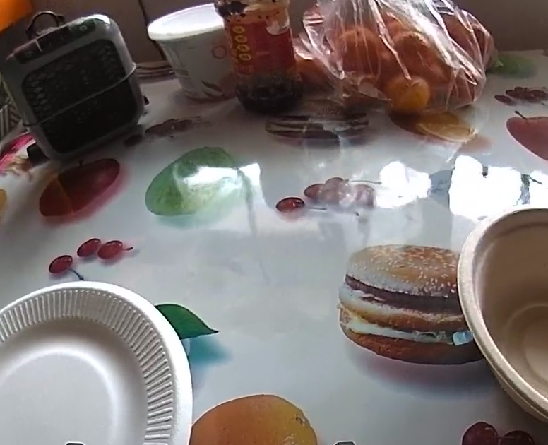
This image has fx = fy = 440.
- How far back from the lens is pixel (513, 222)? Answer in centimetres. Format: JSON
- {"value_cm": 20.9}
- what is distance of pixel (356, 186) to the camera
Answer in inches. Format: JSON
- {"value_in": 12.4}
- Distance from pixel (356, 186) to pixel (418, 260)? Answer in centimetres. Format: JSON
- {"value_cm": 8.1}
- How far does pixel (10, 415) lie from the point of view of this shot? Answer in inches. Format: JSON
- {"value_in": 7.5}
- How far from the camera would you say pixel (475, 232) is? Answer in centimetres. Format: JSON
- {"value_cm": 20.1}
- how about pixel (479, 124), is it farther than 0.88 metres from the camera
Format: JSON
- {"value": false}
